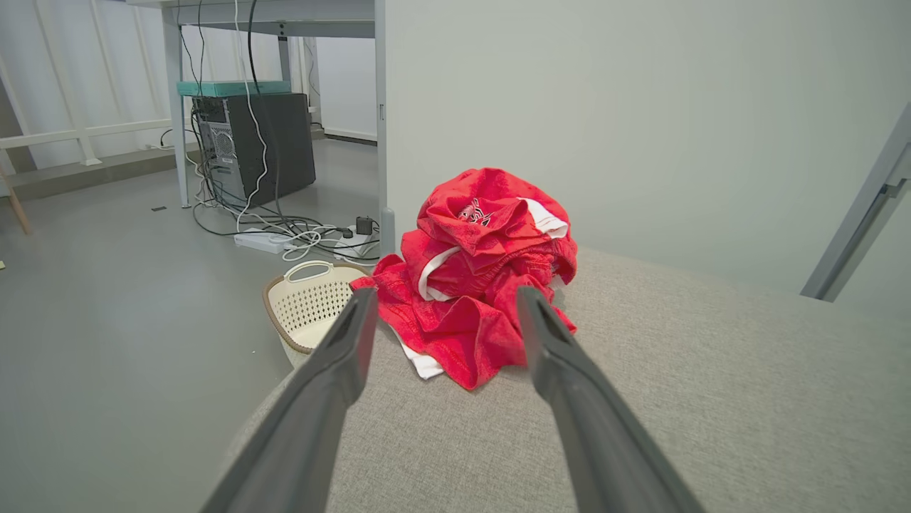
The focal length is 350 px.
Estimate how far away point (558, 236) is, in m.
0.29
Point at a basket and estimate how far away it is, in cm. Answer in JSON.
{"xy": [304, 301], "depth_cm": 84.2}
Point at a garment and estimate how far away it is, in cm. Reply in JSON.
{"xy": [488, 246], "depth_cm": 26.4}
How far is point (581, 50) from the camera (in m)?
0.65
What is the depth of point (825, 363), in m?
0.30
